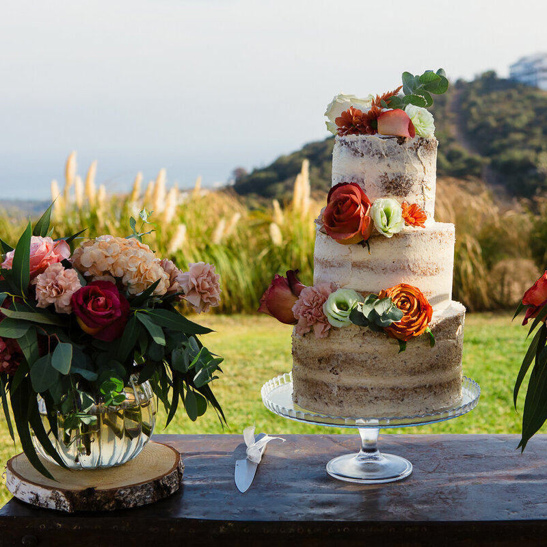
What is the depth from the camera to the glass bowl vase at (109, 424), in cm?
243.0
